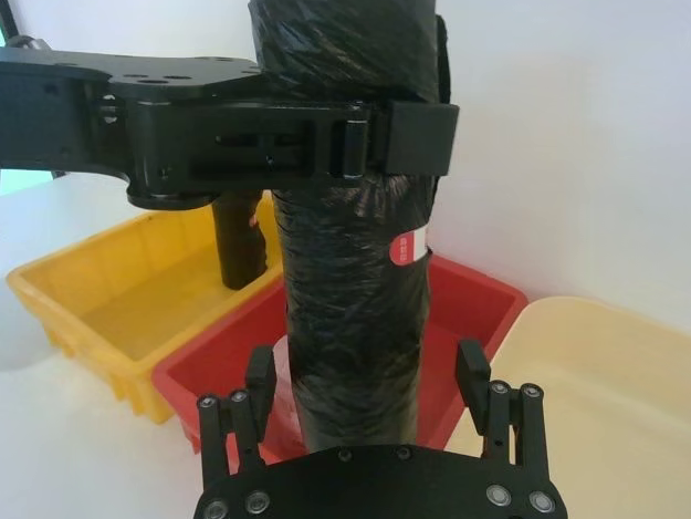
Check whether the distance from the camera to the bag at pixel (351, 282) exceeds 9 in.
no
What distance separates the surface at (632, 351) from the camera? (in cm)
33.7 cm
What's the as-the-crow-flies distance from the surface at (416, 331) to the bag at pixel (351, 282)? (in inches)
1.4 in
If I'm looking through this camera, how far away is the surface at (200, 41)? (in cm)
47.8 cm
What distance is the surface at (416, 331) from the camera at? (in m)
0.162 m
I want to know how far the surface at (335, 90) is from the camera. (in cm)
12.2 cm
